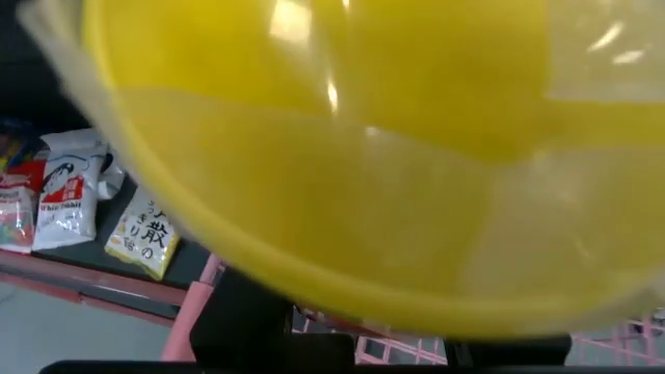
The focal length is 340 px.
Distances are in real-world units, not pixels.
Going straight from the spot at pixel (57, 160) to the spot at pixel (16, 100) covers 24.0 centimetres.
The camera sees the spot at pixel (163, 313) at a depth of 96.1 centimetres.
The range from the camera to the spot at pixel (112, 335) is 102.8 centimetres.
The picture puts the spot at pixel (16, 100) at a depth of 72.7 centimetres.
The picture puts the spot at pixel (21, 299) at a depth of 120.5 centimetres.
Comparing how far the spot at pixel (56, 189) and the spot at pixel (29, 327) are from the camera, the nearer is the spot at pixel (56, 189).
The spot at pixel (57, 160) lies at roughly 62.3 centimetres from the camera.
